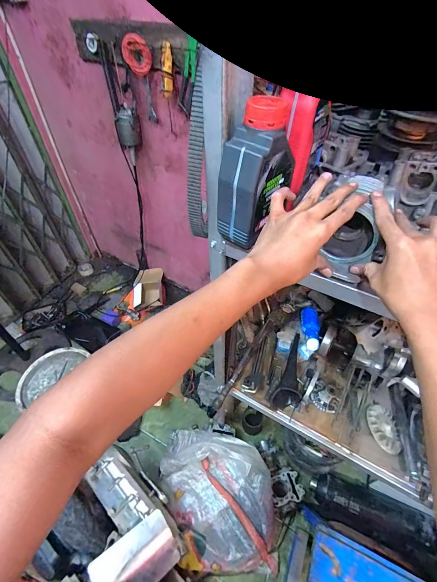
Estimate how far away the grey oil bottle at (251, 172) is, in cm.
41.8
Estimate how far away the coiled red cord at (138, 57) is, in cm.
93.7
